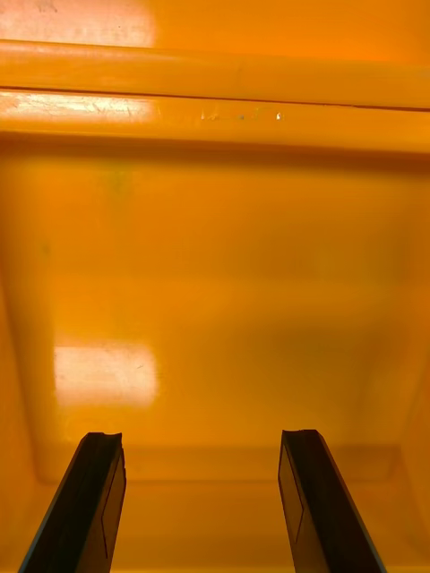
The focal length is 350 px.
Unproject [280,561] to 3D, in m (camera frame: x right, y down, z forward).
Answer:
(0.053, 0.204, 0.249)

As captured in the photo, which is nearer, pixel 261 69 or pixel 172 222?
pixel 261 69

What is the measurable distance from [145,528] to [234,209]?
24.5cm

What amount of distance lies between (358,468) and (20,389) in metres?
0.281

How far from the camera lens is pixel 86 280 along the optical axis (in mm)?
227

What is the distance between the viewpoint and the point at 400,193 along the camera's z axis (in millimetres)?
212

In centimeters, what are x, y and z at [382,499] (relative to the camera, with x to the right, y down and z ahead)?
(14.5, 18.3, 28.8)

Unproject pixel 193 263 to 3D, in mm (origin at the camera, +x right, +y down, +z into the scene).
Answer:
(-9, -9, 225)

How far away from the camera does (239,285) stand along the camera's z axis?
23.1cm

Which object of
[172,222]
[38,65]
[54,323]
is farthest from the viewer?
[54,323]

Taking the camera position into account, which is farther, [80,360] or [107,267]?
[80,360]

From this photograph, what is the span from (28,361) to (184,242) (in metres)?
0.142

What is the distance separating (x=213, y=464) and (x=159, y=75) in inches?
11.06

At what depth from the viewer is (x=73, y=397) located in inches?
10.28

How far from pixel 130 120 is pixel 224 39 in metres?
0.088

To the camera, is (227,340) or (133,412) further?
(133,412)

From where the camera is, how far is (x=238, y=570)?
0.798 ft

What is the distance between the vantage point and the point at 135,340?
0.802 feet

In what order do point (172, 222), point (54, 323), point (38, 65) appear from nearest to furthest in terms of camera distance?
point (38, 65), point (172, 222), point (54, 323)

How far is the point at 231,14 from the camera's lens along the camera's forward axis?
0.583ft

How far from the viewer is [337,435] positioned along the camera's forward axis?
0.926ft

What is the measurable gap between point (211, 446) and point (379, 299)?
17.2 centimetres

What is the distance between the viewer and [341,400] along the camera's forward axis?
269mm
